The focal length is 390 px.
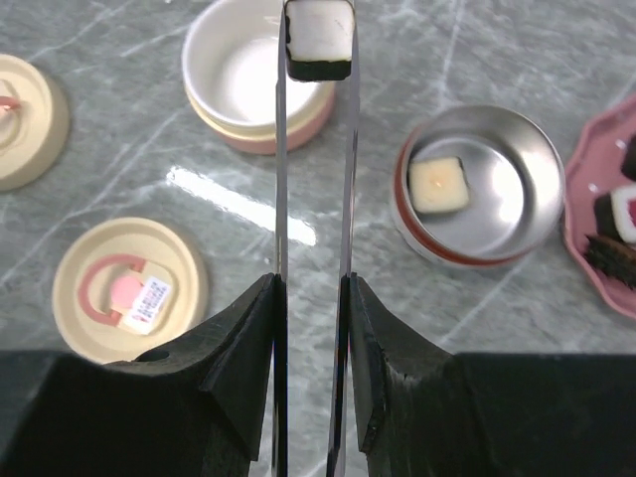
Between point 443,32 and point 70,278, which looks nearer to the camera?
point 70,278

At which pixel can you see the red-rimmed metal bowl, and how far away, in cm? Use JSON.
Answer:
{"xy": [479, 184], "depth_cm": 31.2}

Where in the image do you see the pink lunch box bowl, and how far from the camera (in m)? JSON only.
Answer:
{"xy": [260, 84], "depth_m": 0.319}

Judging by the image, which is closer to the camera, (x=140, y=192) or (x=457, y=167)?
(x=457, y=167)

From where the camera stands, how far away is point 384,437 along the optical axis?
2.23 inches

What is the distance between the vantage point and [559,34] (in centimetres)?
33.7

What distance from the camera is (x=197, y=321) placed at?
30.0 cm

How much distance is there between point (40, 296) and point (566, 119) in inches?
18.19

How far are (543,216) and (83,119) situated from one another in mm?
382

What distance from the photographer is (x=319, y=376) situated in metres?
0.301

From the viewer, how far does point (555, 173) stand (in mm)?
265

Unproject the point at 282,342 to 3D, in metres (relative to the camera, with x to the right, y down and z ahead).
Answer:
(-0.015, 0.037, 0.135)

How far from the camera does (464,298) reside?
1.005 feet

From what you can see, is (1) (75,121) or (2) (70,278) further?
(1) (75,121)

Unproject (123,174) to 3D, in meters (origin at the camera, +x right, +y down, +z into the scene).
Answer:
(-0.172, -0.053, 0.331)

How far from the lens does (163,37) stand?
350 millimetres

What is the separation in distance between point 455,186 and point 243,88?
187 millimetres

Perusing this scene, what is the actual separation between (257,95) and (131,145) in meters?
0.119

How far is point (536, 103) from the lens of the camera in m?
0.328
